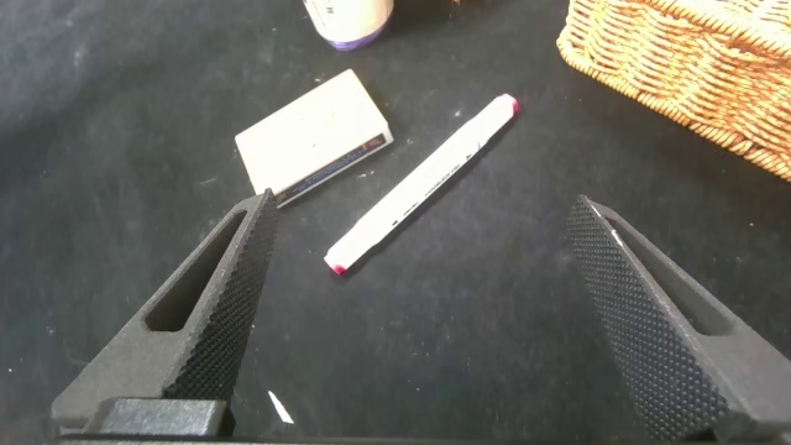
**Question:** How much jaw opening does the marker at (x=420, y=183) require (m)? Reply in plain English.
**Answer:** Somewhere near 0.018 meters.

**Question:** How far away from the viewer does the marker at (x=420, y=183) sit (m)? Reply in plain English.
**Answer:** The depth is 0.237 meters.

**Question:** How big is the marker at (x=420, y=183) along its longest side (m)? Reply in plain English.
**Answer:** Around 0.150 meters long.

